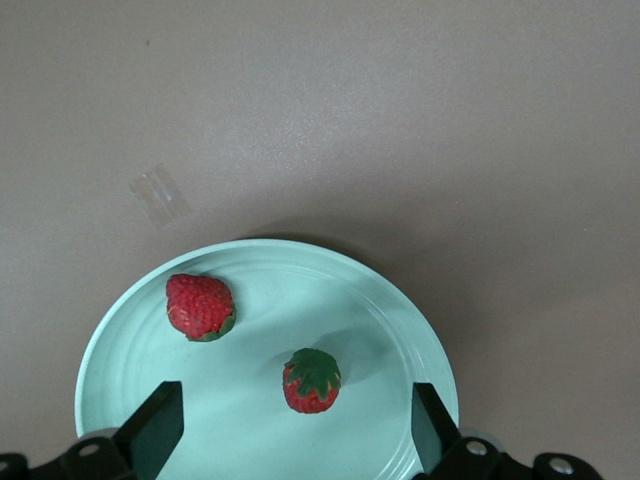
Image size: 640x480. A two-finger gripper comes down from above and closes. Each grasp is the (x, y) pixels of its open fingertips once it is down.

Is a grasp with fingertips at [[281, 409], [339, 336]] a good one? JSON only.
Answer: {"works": true}

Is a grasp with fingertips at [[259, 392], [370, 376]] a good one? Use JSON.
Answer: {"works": true}

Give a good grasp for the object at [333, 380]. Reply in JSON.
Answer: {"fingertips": [[265, 369], [359, 377]]}

